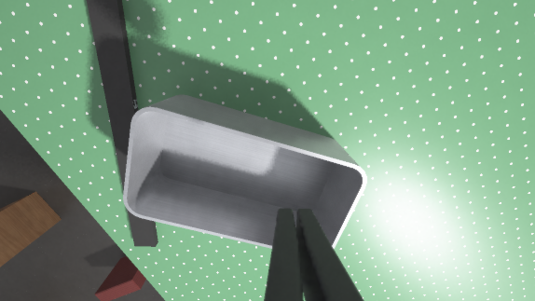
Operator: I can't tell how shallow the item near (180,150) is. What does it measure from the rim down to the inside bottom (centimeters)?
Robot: About 4.4 cm
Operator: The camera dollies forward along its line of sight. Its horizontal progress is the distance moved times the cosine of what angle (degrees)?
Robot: About 70 degrees
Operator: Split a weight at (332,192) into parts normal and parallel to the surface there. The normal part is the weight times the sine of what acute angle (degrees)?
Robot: About 0 degrees
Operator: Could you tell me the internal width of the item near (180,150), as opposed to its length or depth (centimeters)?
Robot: About 6.0 cm
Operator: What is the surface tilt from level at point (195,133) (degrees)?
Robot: About 0 degrees
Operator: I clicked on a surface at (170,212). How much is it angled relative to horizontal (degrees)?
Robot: About 90 degrees
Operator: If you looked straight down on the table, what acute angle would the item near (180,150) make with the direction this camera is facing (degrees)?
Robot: About 71 degrees
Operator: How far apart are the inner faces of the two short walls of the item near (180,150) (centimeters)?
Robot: About 11.8 cm
